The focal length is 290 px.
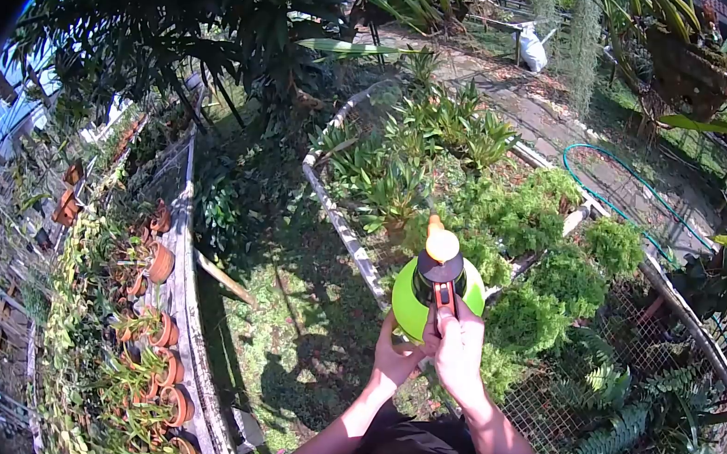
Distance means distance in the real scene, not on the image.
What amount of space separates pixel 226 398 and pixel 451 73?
333.2cm

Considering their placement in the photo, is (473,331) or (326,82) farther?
(326,82)

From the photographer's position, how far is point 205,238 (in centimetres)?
196.4

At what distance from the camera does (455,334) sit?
26.6cm

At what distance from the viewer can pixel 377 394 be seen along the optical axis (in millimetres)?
396

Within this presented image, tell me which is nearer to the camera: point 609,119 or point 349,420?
point 349,420

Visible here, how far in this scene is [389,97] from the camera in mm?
1487

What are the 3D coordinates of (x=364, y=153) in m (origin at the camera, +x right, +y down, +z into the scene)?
(0.000, -0.321, 1.222)

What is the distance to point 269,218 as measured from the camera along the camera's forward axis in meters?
2.219

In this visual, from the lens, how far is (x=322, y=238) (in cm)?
198.3

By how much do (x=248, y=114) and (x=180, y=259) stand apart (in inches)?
96.25

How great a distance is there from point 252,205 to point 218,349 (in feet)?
3.887

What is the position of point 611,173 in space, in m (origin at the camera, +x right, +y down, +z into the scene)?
(1.835, -0.449, 1.524)

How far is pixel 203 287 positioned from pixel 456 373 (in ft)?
7.328

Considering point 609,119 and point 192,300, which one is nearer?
point 192,300

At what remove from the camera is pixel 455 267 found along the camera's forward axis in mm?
297

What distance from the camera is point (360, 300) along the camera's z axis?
165.1 centimetres

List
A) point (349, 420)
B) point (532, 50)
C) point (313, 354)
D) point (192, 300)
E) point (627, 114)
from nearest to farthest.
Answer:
1. point (349, 420)
2. point (192, 300)
3. point (313, 354)
4. point (627, 114)
5. point (532, 50)

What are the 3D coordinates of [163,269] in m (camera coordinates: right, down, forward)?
(-0.938, 0.173, 1.082)

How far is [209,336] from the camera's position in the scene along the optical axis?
67.93 inches

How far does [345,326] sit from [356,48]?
1390mm

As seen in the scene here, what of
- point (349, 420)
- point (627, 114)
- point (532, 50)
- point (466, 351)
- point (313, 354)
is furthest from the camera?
point (532, 50)

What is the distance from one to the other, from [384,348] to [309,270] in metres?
1.467
